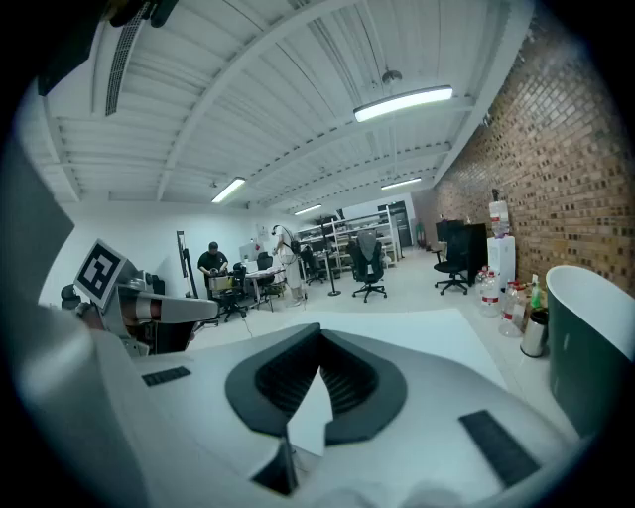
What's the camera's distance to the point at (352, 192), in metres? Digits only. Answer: 4.711
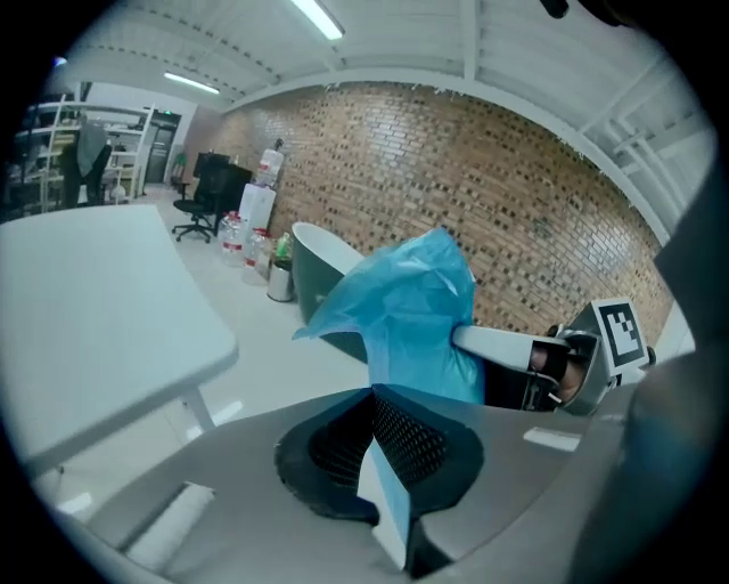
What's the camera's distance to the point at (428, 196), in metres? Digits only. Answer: 1.229
